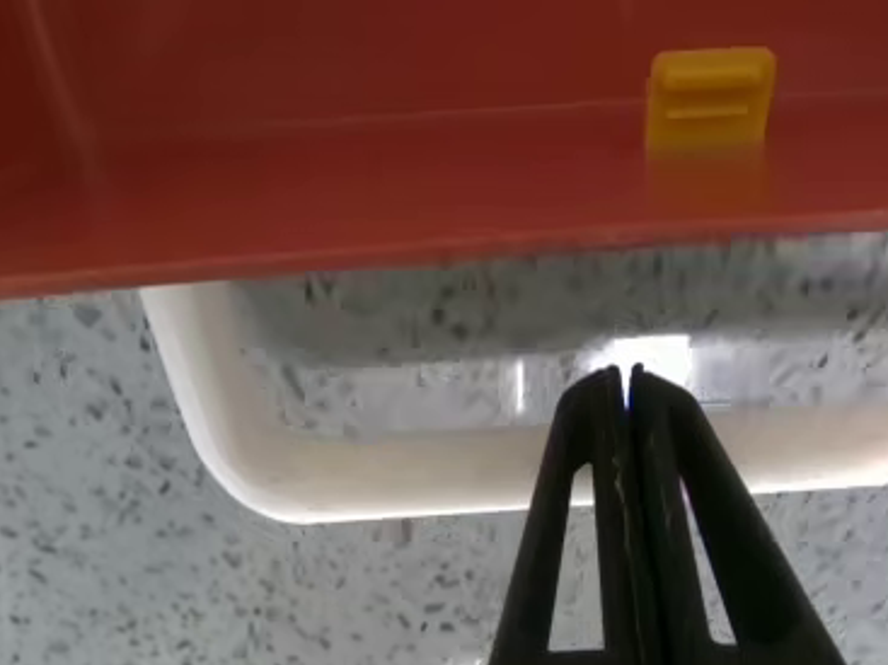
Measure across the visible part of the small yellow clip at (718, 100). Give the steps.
True span ≈ 1.7 cm
Edge pixels: (649, 100), (770, 100)
Span in pixels = 770 - 649 = 121 px
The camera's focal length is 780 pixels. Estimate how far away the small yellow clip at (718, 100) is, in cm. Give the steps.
Depth = focal length × true span / span in pixels = 780 × 1.7 / 121 = 11.0 cm
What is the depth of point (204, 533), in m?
0.17
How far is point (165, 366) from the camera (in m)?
0.14
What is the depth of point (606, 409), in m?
0.11
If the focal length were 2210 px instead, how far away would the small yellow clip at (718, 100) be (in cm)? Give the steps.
Depth = focal length × true span / span in pixels = 2210 × 1.7 / 121 = 31.0 cm
